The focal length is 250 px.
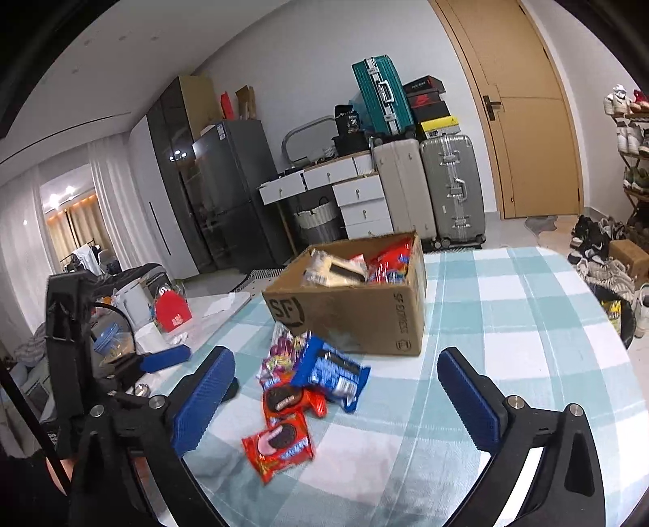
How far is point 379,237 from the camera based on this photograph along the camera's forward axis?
0.430m

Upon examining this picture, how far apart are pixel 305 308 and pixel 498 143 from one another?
2.278 metres

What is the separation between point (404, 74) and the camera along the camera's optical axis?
5.181ft

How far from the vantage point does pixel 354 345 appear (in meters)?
0.347

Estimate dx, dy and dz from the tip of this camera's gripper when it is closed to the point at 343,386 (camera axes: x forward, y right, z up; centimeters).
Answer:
(13.9, 0.8, -8.6)

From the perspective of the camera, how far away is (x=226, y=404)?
32.9 cm

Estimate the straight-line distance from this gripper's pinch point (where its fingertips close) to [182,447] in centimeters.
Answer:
9.1

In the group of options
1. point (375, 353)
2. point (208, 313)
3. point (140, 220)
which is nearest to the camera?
point (375, 353)

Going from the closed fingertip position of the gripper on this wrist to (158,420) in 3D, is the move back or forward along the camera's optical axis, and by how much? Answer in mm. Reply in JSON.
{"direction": "back", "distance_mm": 76}

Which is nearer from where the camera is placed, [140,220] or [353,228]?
[353,228]

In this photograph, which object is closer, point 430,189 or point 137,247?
point 430,189

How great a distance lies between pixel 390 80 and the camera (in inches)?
54.19

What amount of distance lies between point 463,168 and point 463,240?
0.543 m

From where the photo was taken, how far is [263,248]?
8.127ft

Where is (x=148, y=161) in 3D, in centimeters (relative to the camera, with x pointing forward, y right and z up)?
(253.4, -270.7, 171.1)

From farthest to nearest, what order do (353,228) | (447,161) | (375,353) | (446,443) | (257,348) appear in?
(353,228) > (447,161) > (257,348) > (375,353) > (446,443)

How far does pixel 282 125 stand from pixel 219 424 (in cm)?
271.1

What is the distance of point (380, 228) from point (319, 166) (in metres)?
0.715

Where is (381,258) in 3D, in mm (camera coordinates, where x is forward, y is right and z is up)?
(334, 62, 29)

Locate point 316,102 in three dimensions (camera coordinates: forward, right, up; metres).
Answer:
(1.984, -0.185, 1.737)

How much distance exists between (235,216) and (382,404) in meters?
2.546

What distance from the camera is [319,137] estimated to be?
2.161 meters

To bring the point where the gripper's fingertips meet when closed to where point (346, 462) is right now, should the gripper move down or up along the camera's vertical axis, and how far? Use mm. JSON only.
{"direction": "down", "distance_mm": 151}

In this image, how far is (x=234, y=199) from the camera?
229.9cm

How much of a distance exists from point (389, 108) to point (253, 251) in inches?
75.71

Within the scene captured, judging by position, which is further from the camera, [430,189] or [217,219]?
[217,219]

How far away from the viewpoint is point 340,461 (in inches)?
8.23
